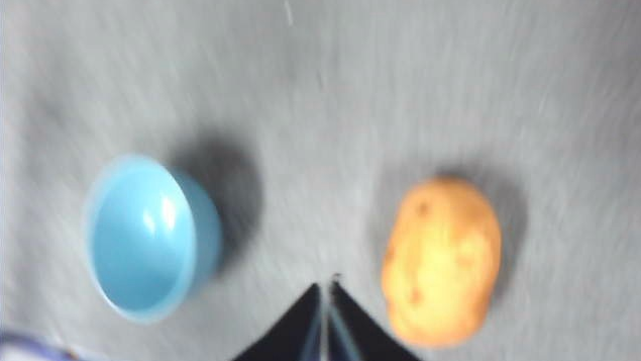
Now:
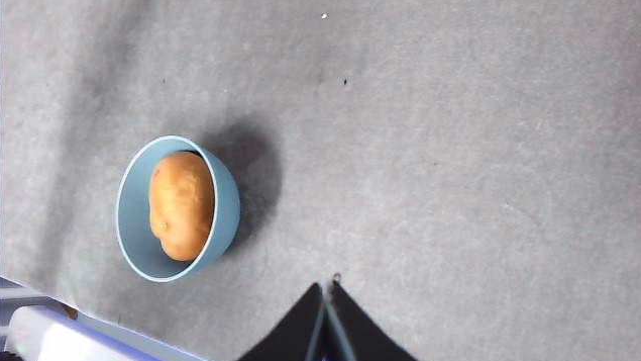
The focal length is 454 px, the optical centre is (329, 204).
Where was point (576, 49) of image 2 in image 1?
[568, 25]
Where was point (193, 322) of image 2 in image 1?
[185, 351]
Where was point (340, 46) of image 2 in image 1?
[312, 42]
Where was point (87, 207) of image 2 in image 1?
[57, 238]
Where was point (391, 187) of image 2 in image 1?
[382, 191]
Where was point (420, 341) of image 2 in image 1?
[430, 352]
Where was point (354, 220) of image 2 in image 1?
[347, 229]
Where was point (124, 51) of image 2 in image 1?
[79, 67]
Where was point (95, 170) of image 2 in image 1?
[62, 198]
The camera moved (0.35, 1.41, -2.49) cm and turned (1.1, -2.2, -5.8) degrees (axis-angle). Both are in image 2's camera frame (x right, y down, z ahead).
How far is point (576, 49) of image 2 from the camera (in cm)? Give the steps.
In image 1: (568, 25)
Lens distortion: small
With the camera's turn undone = (568, 25) rotated by (-1.1, 2.2, 5.8) degrees = (606, 57)
Disparity in x = 606 - 576 = 30 px
Pixels from centre = 606 - 329 = 277 px
Depth = (focal length * move right - pixels from centre * move ahead) / disparity = (454 * 0.35 - 277 * (-2.49)) / 30 = (158.9 - (-689.73)) / 30 = 848.63 / 30 = 28.3 cm
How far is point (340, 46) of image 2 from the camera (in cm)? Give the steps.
In image 1: (312, 42)
Lens distortion: small
With the camera's turn undone = (312, 42) rotated by (-1.1, 2.2, 5.8) degrees = (345, 52)
Disparity in y = 52 - 46 = 6 px, too small to triangulate
Estimated depth ~ 37.5 cm
